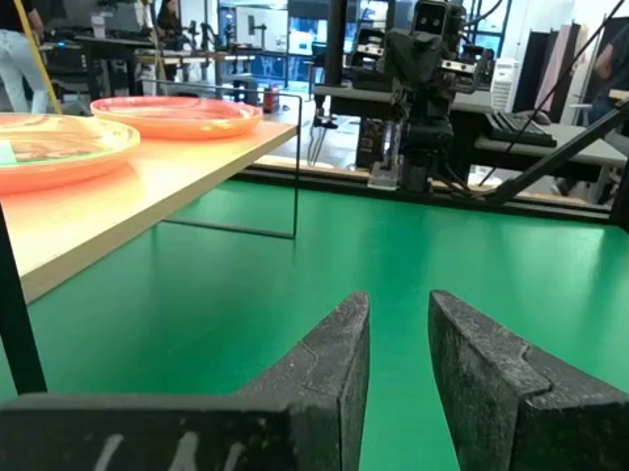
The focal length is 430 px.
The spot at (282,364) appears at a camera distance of 6.8 cm.
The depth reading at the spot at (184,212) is 65.1 cm.
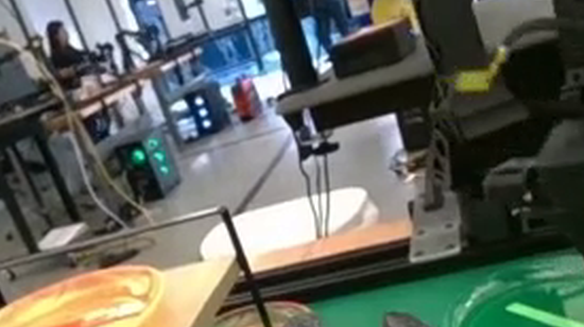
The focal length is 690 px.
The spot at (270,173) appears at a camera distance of 443.4 cm.
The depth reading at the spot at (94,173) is 469.5 cm.
